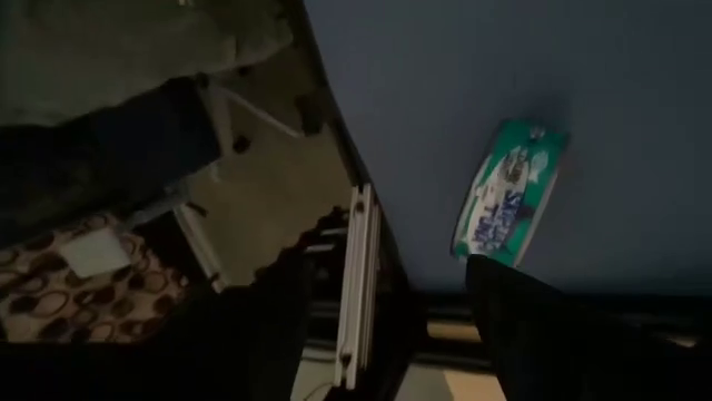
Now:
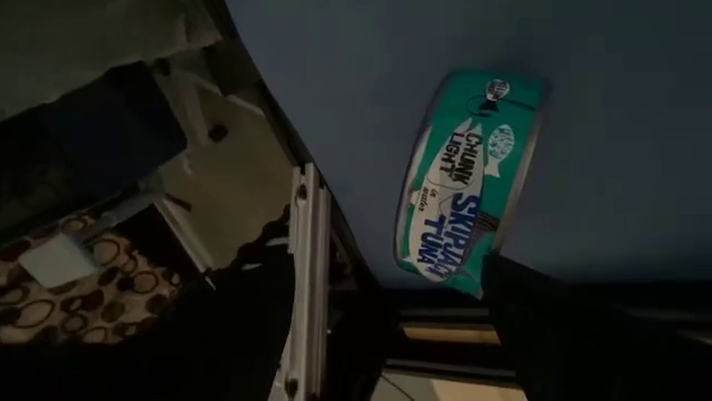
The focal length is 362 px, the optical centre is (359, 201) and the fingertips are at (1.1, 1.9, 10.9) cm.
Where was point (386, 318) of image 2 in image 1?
[416, 315]
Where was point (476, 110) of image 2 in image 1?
[524, 142]
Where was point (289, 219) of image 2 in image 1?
[339, 229]
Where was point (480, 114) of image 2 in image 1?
[526, 144]
